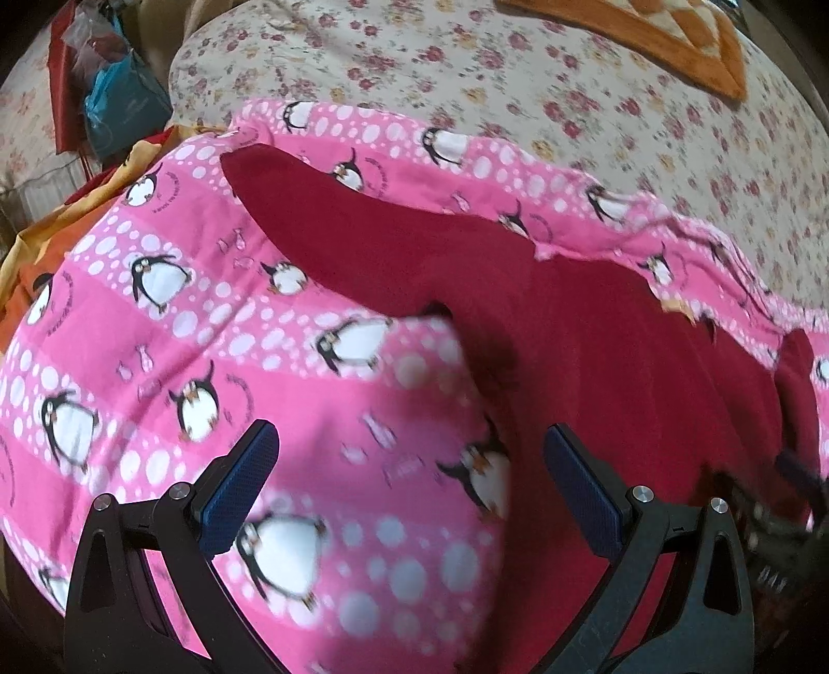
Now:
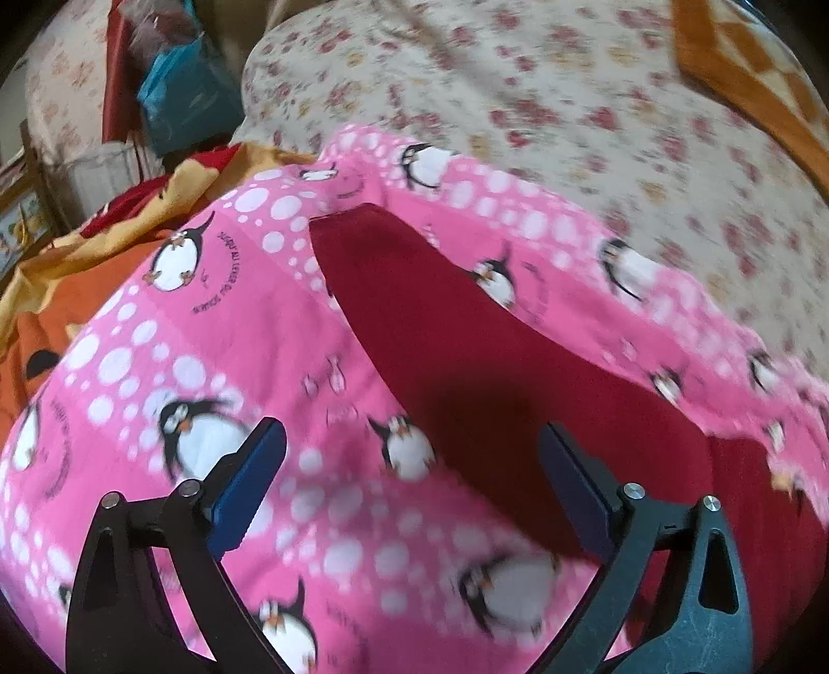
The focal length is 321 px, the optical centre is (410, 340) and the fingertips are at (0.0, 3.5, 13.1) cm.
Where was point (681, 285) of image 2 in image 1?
[495, 147]
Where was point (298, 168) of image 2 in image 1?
[214, 134]
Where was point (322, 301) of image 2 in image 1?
[230, 200]
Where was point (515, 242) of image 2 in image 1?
[358, 147]
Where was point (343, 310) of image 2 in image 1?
[243, 203]
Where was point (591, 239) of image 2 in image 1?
[414, 132]
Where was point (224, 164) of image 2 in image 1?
[164, 140]
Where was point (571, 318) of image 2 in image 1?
[408, 188]
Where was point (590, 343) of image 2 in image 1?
[428, 203]
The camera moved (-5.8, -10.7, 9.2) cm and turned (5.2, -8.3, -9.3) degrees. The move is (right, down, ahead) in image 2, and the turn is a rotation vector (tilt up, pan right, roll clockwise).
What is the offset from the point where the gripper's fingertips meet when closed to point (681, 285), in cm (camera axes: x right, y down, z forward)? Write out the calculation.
Match in image 1: (495, 147)
Lens distortion: too large to triangulate
Depth ~ 18.1 cm
Right of the camera ~ 21.3 cm
Down from the camera ~ -4.3 cm
From the fingertips = (right, down, depth) - fingertips = (21.3, -4.3, 18.1) - (0.0, 3.5, 13.1) = (21.3, -7.8, 5.0) cm
Between the fingers? no
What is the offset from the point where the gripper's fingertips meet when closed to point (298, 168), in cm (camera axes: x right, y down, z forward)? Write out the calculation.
Match in image 1: (214, 134)
Lens distortion: too large to triangulate
Depth ~ 22.7 cm
Right of the camera ~ -9.2 cm
Down from the camera ~ -14.2 cm
From the fingertips = (right, down, depth) - fingertips = (-9.2, -14.2, 22.7) - (0.0, 3.5, 13.1) = (-9.2, -17.7, 9.6) cm
Between the fingers? no
